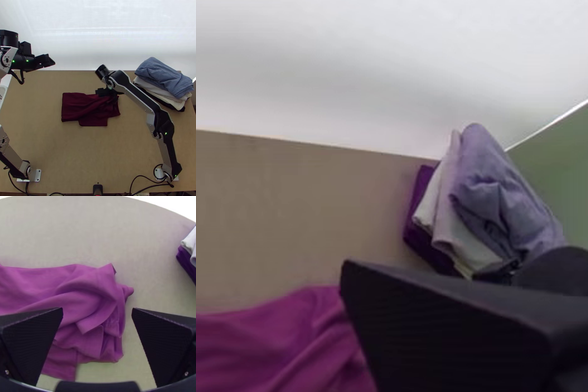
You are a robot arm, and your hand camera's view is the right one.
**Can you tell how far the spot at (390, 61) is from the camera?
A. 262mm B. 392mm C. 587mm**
C. 587mm

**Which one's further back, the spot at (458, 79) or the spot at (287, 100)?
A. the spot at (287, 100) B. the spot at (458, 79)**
B. the spot at (458, 79)

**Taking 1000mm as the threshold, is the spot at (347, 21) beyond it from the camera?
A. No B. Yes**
A. No

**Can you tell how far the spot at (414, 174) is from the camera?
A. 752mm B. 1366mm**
A. 752mm

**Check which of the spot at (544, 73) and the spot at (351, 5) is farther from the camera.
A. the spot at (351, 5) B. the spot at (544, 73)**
B. the spot at (544, 73)

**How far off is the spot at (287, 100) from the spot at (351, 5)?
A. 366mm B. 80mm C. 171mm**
C. 171mm

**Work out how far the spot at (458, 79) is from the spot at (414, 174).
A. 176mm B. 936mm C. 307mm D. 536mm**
A. 176mm

